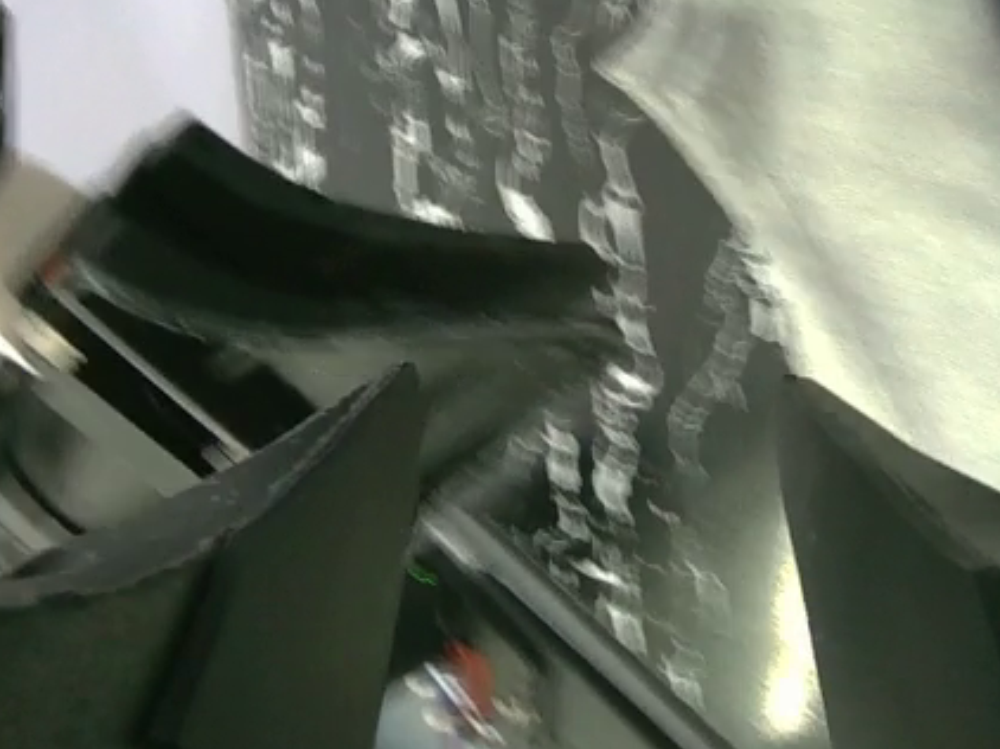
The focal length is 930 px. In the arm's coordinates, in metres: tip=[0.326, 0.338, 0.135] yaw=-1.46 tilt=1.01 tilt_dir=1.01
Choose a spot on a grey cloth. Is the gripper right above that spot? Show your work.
Grey cloth: at (830, 58)
Where the gripper would land: (951, 264)
Error right in the image ≈ -0.031 m
Error up in the image ≈ 0.044 m
Image right, in the arm's axes = (cos(yaw), sin(yaw)) = (cos(-1.46), sin(-1.46)) = (0.111, -0.994)
Image up, in the arm's axes = (-sin(yaw), cos(yaw)) = (0.994, 0.111)
Move = error right * image right + error up * image up = -0.031 * (0.111, -0.994) + 0.044 * (0.994, 0.111) = (0.040, 0.036) m
New position = tip + move = (0.326, 0.338) + (0.040, 0.036) = (0.366, 0.374) m
Distance to move = sqrt(0.040^2 + 0.036^2) = 0.054 m
Lined up (within 0.02 m)? 0.054 >= 0.02, so no
